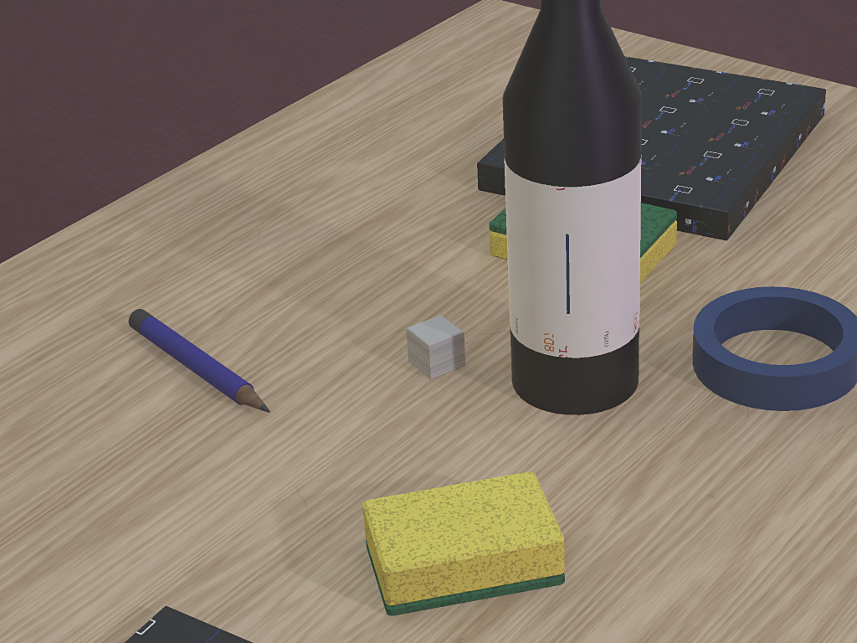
camera to the sponge located at (463, 543) distance pls
Round it. Say it as you would aloud. ninety-two centimetres
Between the point at (357, 403) and the marker located at (196, 359), what's the distance? Round it. Say it as you would aloud. eleven centimetres
From the camera, how far is the point at (667, 136)? Round it. Say it as you would aloud. one hundred thirty-one centimetres
How far is it from the block located at (435, 347) over to the sponge located at (463, 543)? Round it. Say it as you would aloud. twenty centimetres
Estimate the real-world distance between the point at (353, 13) and the point at (44, 48). Round it. Say it as you would aloud. sixty-one centimetres
Given the point at (44, 48) and the block located at (435, 347), return the one closer to the camera. the block located at (435, 347)
Estimate how far the point at (667, 136) lies from the point at (714, 334) in the physical scene. Round it. Say it as you would aloud. twenty-seven centimetres
Which one is farther, camera-wise: the point at (430, 565) or the marker located at (196, 359)? the marker located at (196, 359)
